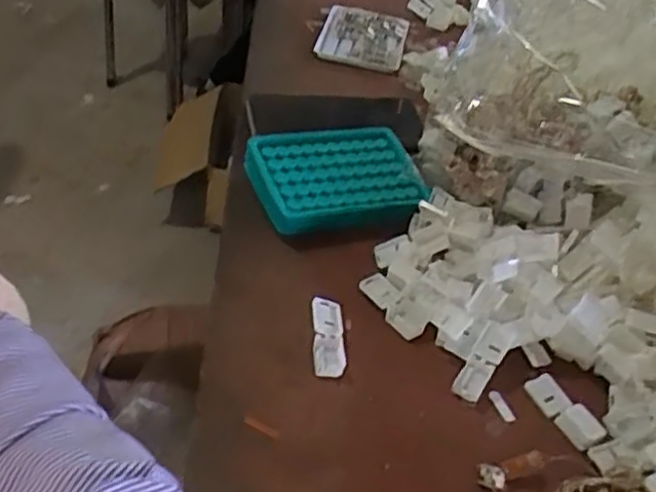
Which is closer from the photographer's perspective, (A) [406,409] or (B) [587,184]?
(A) [406,409]

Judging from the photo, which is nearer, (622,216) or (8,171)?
(622,216)

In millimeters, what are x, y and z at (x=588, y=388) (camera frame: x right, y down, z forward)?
(178, 98, 485)

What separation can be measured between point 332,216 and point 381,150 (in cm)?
9.4

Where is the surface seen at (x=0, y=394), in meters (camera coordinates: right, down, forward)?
(-0.148, 0.067, 0.314)

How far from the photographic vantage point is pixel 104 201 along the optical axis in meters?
1.790

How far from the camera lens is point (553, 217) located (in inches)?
21.98

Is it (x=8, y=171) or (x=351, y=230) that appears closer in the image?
(x=351, y=230)

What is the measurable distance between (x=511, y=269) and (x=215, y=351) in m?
0.206

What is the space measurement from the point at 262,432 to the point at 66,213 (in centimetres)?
139.7

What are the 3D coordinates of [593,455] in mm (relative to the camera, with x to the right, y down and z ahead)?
(163, 129, 434)

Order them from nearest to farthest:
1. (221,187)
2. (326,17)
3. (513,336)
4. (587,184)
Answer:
1. (513,336)
2. (587,184)
3. (326,17)
4. (221,187)

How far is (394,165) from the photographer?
1.993ft

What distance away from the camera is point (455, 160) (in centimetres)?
56.5

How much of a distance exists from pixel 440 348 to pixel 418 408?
0.165 feet

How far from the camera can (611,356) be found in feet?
1.568

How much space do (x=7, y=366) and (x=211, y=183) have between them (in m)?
1.336

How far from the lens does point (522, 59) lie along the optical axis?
55.5cm

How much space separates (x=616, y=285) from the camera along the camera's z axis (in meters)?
0.512

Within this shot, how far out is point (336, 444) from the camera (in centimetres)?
41.7

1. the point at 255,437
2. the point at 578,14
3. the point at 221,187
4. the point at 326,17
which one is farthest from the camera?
the point at 221,187

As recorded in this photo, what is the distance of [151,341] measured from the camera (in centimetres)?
105.6

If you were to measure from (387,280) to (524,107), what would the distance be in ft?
0.639
